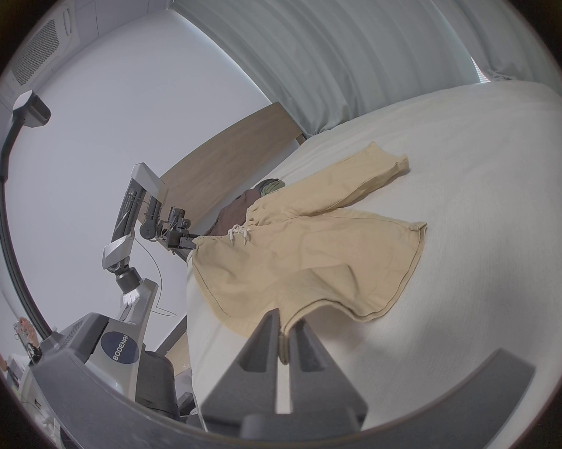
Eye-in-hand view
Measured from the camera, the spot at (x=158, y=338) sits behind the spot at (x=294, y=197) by 50 centimeters.
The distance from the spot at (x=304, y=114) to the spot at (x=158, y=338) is 226 centimeters.
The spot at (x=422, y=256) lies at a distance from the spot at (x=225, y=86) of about 169 centimeters.
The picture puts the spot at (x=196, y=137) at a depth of 101 centimeters.
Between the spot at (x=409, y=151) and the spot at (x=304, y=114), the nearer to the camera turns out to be the spot at (x=409, y=151).
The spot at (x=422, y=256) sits 13 centimeters from the camera.
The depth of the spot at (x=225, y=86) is 108 centimeters.
